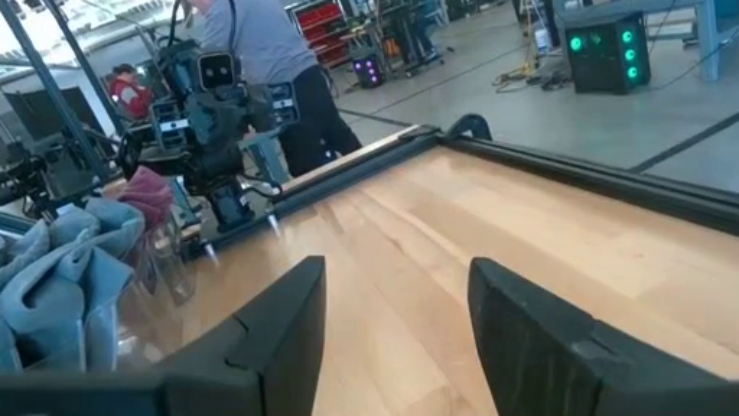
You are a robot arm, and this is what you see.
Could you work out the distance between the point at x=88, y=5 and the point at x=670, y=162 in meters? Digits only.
5.02
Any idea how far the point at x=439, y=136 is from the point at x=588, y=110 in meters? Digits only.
2.89
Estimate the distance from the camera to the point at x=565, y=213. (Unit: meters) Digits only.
0.47
